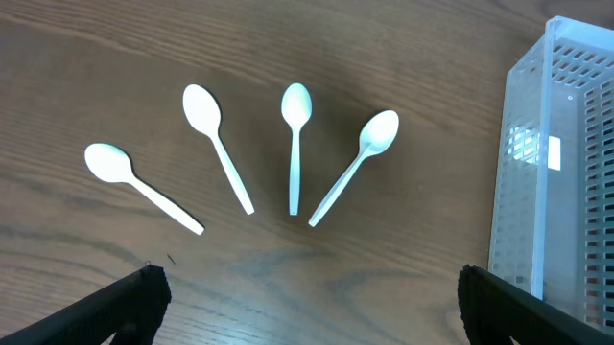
Query: The distance from the gripper fingertips to the plastic spoon seen at (201,109) is what (mm)? A rough figure will do. Leave out the unit.
Result: 316
